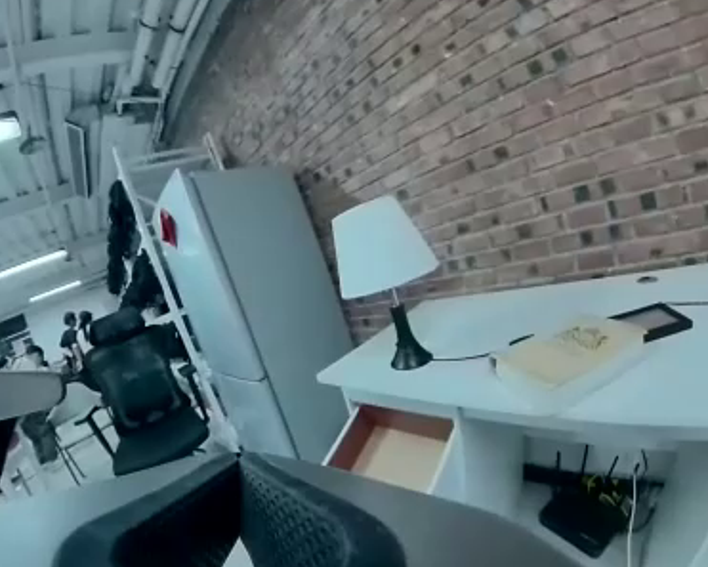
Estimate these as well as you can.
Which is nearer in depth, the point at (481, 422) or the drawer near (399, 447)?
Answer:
I'd say the point at (481, 422).
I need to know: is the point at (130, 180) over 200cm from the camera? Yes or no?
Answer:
no
